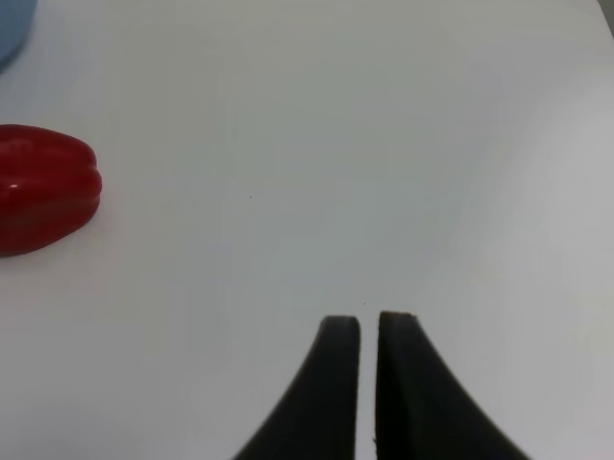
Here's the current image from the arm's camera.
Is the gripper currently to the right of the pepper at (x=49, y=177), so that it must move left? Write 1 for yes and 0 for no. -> 1
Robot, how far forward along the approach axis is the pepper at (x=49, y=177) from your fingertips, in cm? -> That'd be 27 cm.
